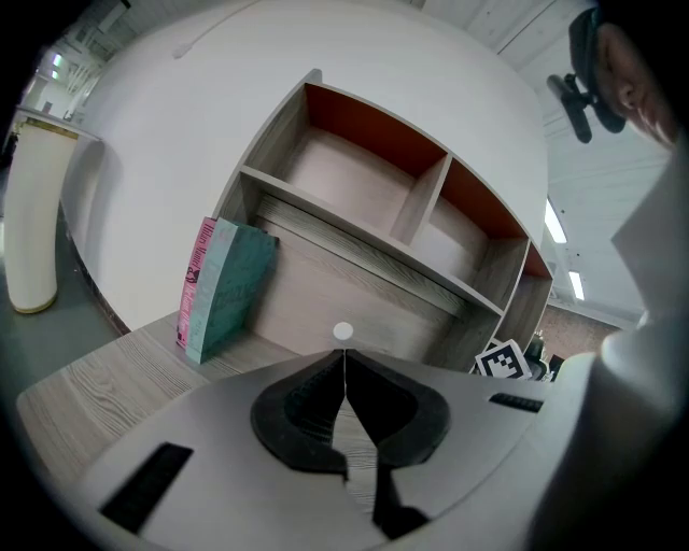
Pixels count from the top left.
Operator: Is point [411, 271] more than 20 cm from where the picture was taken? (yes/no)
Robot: yes
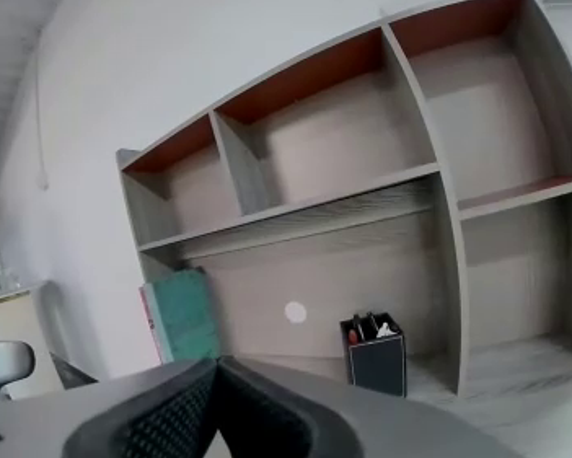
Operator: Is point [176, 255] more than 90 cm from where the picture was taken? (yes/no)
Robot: no
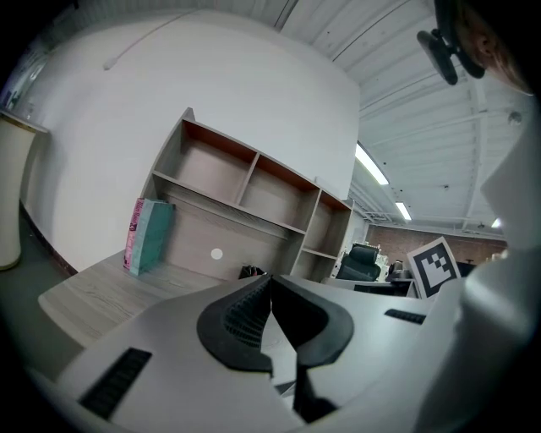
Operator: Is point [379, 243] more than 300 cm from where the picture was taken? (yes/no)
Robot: yes
